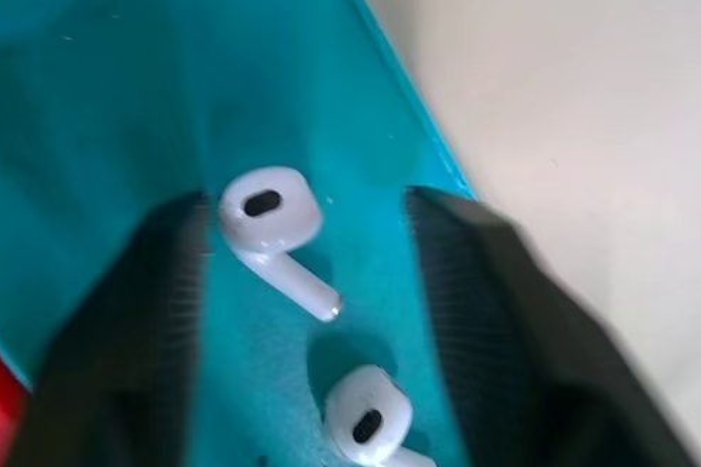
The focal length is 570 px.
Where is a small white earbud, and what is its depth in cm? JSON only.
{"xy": [367, 412], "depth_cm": 11.2}
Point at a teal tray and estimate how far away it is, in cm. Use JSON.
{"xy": [177, 37], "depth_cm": 10.5}
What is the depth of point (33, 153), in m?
0.102
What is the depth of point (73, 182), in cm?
10.5
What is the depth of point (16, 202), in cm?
9.8
